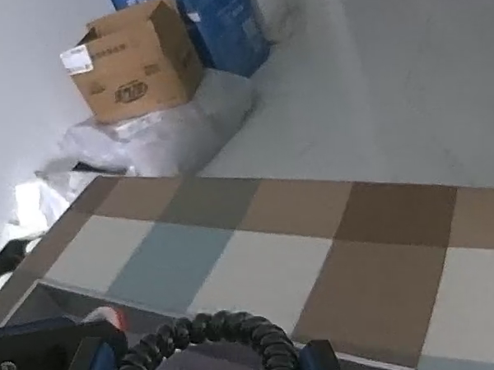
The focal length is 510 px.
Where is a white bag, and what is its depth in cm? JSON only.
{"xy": [178, 141], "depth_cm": 111.4}
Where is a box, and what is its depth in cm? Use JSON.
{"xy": [137, 62], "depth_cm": 110.8}
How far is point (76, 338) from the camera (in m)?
0.140
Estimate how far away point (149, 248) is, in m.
0.326
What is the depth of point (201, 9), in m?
1.226
